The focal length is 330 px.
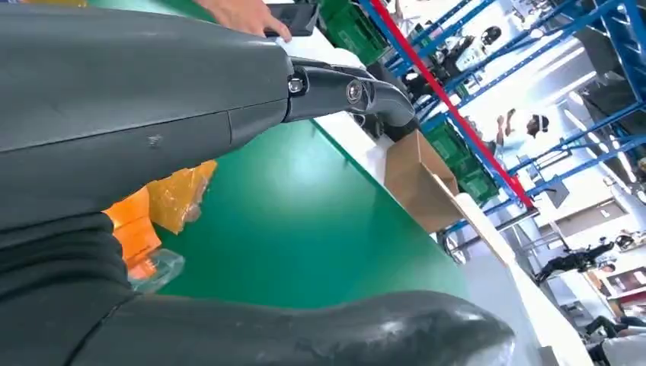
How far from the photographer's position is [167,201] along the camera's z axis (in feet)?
1.089

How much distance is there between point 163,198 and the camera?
0.332 meters

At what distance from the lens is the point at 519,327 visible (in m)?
1.300

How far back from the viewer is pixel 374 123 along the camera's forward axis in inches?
36.12

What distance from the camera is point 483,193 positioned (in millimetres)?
2755
